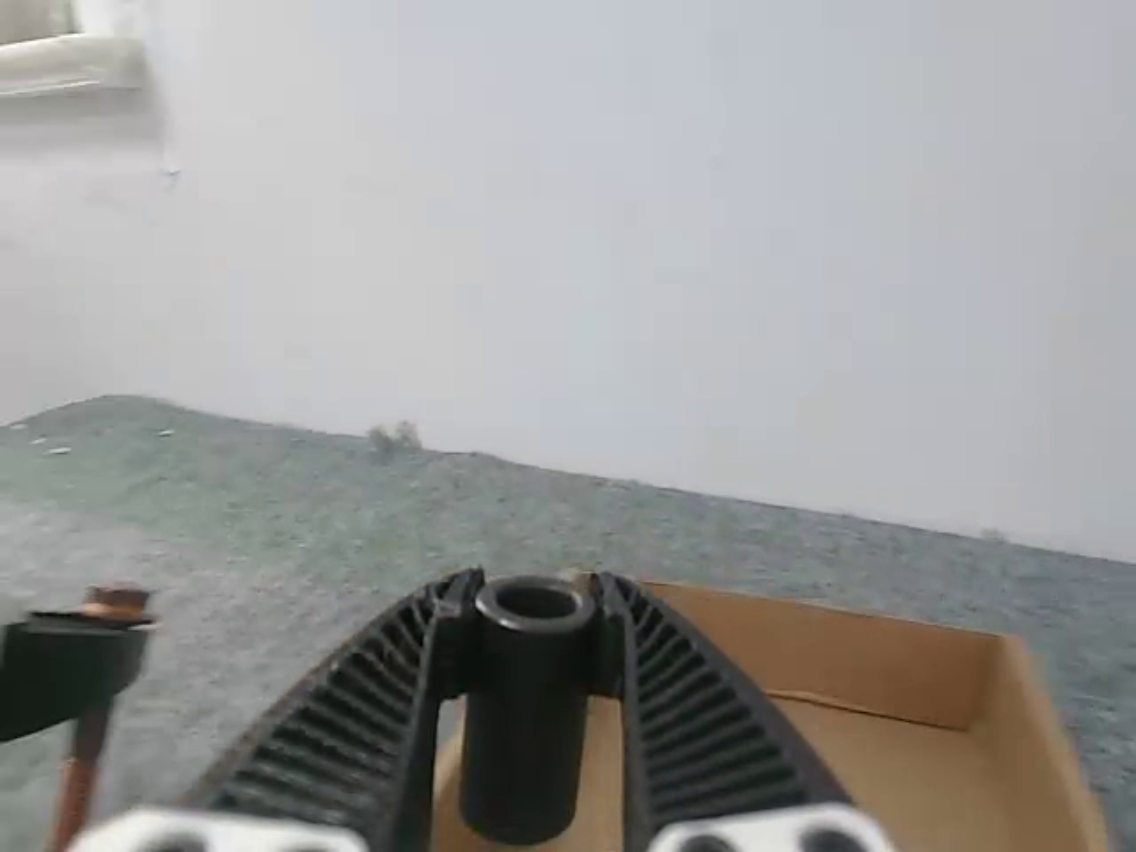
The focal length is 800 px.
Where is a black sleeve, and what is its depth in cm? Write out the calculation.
Location: (528, 710)
Opposite edges: (467, 705), (585, 712)
Span in pixels = √((585 - 467)² + (712 - 705)²) = 118 px
True span ≈ 1.7 cm
Distance from the camera = focal length × true span / span in pixels = 800 × 1.7 / 118 = 11.5 cm
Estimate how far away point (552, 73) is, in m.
0.418
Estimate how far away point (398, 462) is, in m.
0.505
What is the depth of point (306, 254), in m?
0.523
